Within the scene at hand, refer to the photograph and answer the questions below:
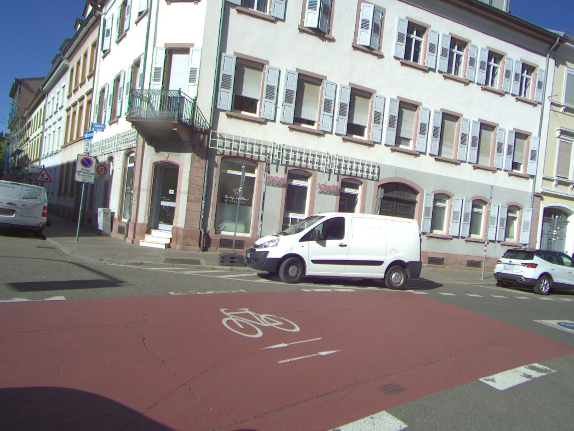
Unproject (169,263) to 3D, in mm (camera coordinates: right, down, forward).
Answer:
(-3333, 1321, 10331)

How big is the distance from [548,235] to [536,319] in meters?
14.5

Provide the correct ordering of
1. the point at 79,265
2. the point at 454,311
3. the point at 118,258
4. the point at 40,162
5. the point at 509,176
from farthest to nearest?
the point at 40,162 → the point at 509,176 → the point at 118,258 → the point at 79,265 → the point at 454,311

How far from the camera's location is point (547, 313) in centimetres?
831

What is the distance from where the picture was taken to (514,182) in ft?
57.6

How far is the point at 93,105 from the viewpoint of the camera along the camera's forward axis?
20295mm

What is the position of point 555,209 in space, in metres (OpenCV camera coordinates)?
(15.02, -0.31, 18.93)

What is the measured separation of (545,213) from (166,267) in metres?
22.0

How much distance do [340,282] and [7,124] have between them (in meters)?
64.9

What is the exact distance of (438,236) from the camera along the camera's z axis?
1622 cm

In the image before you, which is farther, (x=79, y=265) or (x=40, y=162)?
(x=40, y=162)

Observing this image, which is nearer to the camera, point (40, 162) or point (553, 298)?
point (553, 298)

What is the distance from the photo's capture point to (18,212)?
13.2 meters

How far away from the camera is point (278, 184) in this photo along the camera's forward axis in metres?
14.0

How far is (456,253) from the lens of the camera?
16.6 meters

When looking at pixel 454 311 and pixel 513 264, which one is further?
pixel 513 264

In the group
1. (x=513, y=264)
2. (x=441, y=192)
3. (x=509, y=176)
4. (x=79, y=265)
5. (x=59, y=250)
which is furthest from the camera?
(x=509, y=176)

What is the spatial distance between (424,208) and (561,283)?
591 centimetres

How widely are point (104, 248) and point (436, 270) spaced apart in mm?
13222

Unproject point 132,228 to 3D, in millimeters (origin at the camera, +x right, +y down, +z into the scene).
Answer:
(-5669, 488, 13488)

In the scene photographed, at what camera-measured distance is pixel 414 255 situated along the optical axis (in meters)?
9.60

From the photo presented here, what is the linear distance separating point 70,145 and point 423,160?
2292cm

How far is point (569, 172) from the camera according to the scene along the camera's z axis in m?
18.8
